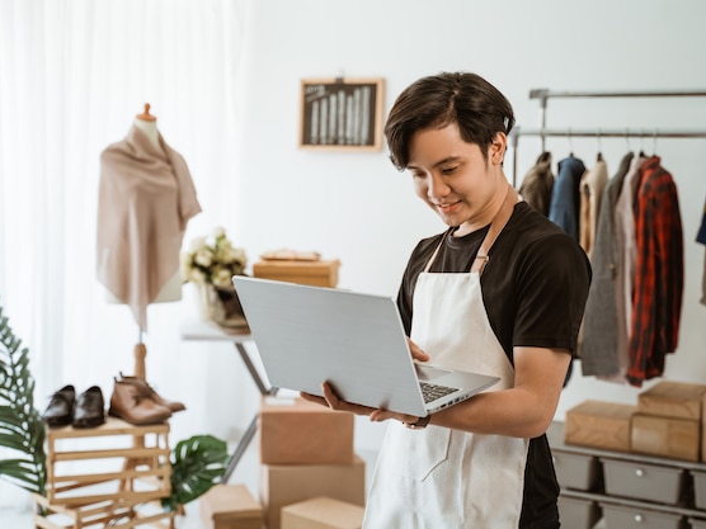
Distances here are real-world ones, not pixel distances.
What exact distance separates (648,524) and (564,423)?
0.46 m

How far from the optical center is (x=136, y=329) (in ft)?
13.5

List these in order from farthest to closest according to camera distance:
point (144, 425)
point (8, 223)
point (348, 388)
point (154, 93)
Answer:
point (154, 93), point (8, 223), point (144, 425), point (348, 388)

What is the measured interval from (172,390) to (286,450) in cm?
124

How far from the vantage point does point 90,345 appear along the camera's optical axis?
153 inches

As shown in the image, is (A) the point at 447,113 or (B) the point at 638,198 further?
(B) the point at 638,198

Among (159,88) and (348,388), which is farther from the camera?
(159,88)

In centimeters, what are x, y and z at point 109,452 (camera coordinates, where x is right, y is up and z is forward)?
(-76, -59, 280)

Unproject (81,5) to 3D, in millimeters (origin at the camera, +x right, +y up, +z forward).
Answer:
(-1111, 1062, 3672)

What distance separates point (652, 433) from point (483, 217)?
74.0 inches

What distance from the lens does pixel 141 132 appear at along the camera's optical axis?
3373 mm

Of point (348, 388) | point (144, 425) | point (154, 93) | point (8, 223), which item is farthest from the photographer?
point (154, 93)

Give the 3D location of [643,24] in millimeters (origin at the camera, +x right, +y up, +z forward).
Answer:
(1215, 1005, 3750)

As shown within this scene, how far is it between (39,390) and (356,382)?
8.89 feet

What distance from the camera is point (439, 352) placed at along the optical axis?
4.66 ft

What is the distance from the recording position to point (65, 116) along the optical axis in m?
3.57

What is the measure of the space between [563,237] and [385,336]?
0.31 metres

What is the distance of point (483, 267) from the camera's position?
1.35 metres

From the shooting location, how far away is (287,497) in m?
3.18

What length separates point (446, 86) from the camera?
1293 mm

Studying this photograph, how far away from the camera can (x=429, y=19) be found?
162 inches

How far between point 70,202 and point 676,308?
2.41 m

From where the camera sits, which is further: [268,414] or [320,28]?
[320,28]
